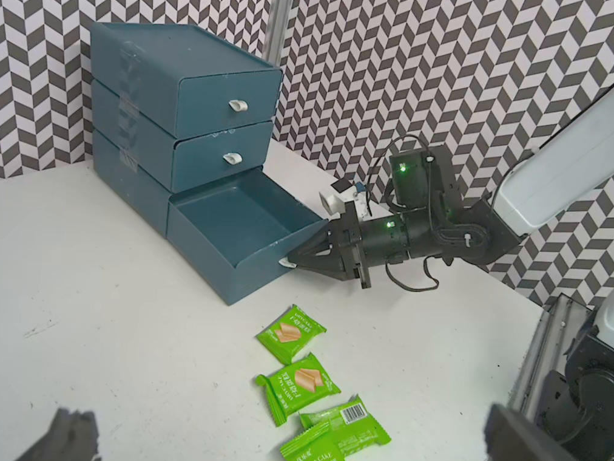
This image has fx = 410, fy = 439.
Quick check: if the gripper pushes 20 in straight ahead, do the fingertips stop short of the green cookie packet at x=286, y=336? Answer yes or no. no
With the green cookie packet at x=286, y=336 held fixed, is a leftward move what the gripper needs to line up with it? Answer yes or no. no
is the bright green packet at x=298, y=384 left of the gripper? Answer yes or no. no
do the fingertips overshoot the bright green packet at x=298, y=384 when the gripper goes 20 in forward? Answer yes or no. yes
